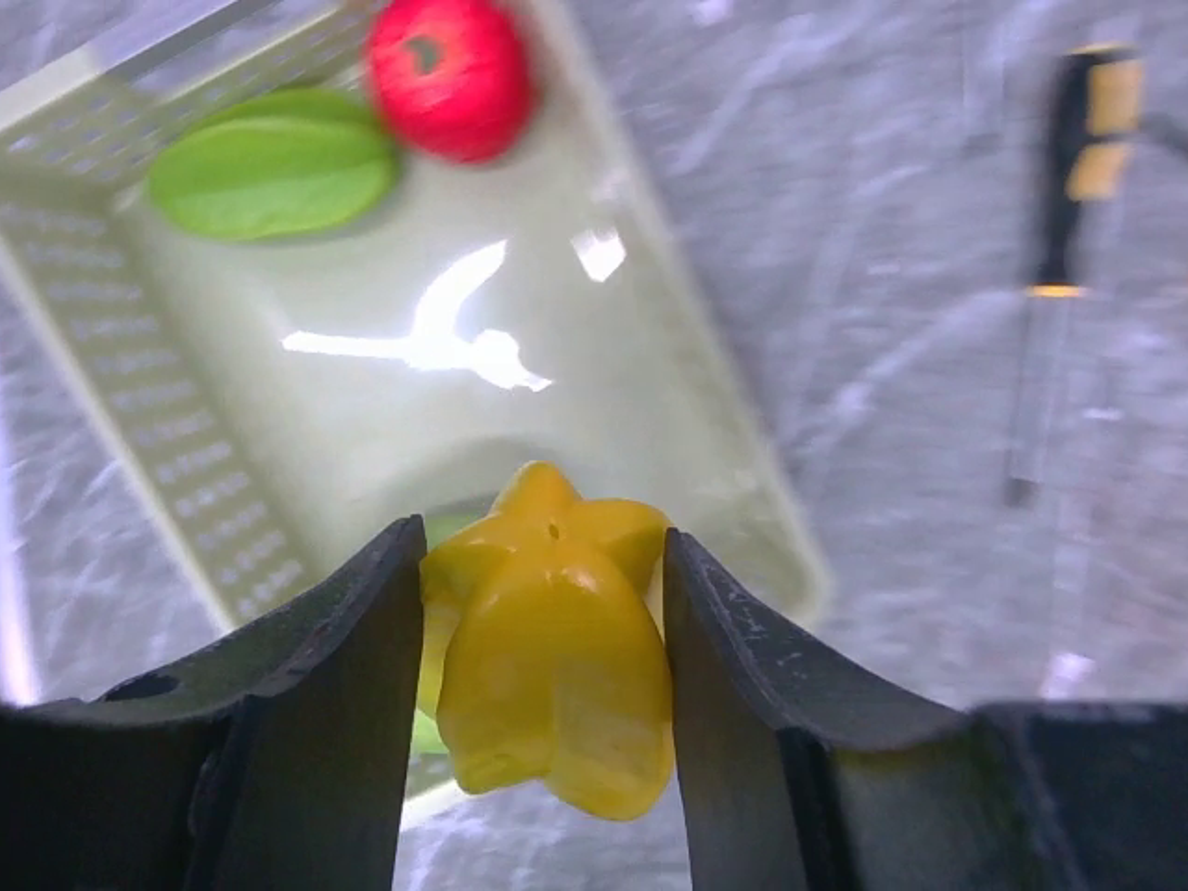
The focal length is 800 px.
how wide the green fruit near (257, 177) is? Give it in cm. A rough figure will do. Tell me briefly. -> A grasp on the green fruit near (257, 177) requires a jaw opening of about 4 centimetres.
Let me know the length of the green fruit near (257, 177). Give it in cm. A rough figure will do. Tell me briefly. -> Along its longest axis, the green fruit near (257, 177) measures 9 centimetres.
